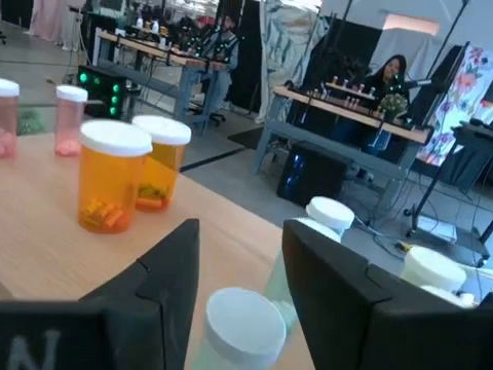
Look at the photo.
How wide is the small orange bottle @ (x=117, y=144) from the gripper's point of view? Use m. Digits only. 0.038
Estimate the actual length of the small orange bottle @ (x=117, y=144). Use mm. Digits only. 75
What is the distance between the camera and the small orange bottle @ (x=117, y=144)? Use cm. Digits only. 20.2
